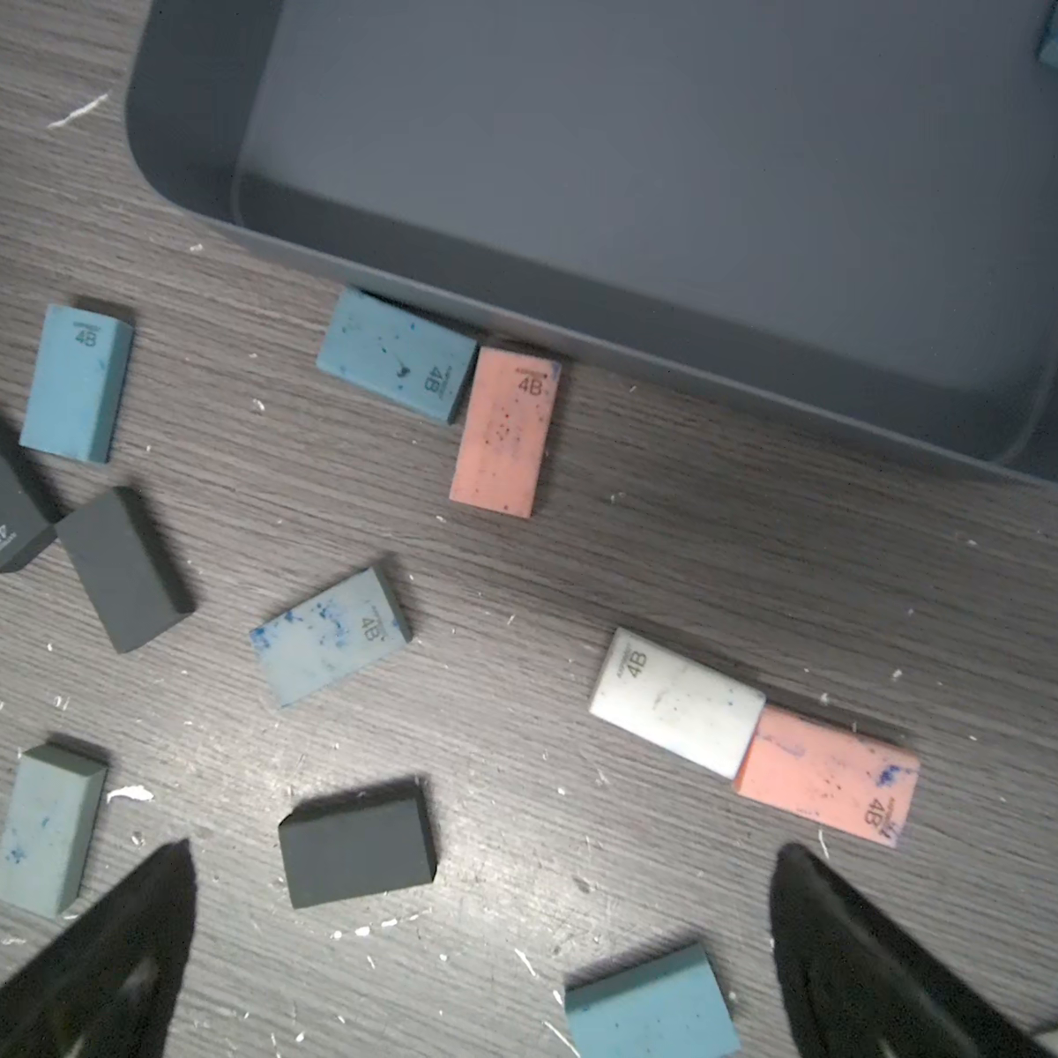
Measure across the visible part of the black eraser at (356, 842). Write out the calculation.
Actual size ~ 4.7 cm
Edges: (281, 857), (434, 827)
Size in the image = sqrt((434 - 281)**2 + (857 - 827)**2) = 156 px
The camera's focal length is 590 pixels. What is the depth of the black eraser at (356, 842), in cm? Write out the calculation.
Distance = focal length * actual size / size in the image = 590 * 4.7 / 156 = 17.8 cm
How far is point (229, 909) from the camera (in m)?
0.193
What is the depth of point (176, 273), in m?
0.198
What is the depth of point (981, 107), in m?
0.169
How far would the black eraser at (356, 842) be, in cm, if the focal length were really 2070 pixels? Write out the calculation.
Distance = focal length * actual size / size in the image = 2070 * 4.7 / 156 = 62.4 cm
